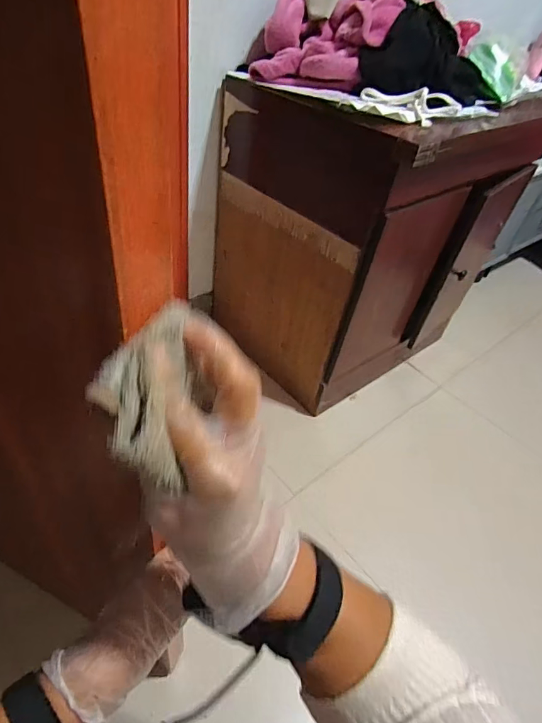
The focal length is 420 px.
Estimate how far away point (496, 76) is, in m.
0.791
